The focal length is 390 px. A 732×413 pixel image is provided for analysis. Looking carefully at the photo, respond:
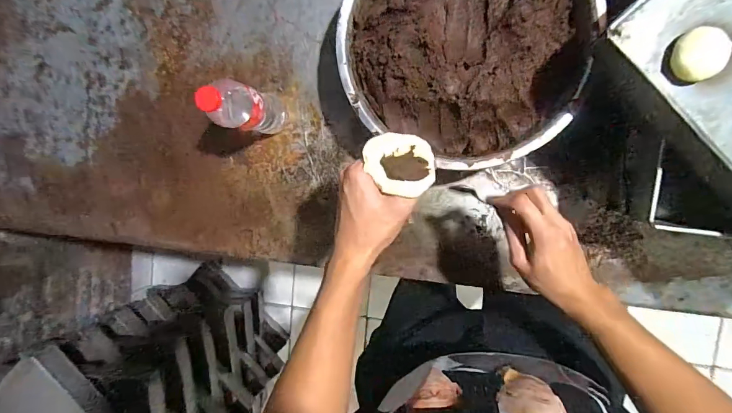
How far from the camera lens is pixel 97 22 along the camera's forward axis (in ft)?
2.443

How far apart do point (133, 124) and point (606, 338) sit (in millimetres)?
848

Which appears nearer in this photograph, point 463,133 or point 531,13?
point 531,13

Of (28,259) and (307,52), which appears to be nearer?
(307,52)

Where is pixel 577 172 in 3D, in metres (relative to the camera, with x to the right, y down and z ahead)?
(0.346, -0.056, 0.637)

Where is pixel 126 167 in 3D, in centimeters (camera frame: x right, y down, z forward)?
(-48.2, -7.7, 77.3)

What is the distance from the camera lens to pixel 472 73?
1.749 ft

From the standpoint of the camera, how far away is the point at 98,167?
77.8cm

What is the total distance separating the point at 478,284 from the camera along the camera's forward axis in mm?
691

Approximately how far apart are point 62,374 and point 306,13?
0.904 m

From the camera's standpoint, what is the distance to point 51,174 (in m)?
0.791

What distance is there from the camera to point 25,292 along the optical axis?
112.7 cm

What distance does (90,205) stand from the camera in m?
0.785

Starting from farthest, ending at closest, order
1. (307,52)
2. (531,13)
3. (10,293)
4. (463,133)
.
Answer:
(10,293)
(307,52)
(463,133)
(531,13)

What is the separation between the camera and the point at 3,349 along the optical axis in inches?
42.05

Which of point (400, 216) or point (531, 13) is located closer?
point (400, 216)

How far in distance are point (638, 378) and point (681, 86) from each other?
329 millimetres

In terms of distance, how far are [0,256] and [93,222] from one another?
1.876ft

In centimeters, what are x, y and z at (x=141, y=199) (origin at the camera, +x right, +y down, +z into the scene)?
(-45.1, -1.5, 77.2)

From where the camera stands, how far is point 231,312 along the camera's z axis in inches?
50.96

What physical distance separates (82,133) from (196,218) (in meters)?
0.291

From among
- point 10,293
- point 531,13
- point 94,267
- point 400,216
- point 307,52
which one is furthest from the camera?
point 94,267

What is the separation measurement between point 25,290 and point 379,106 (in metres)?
1.221
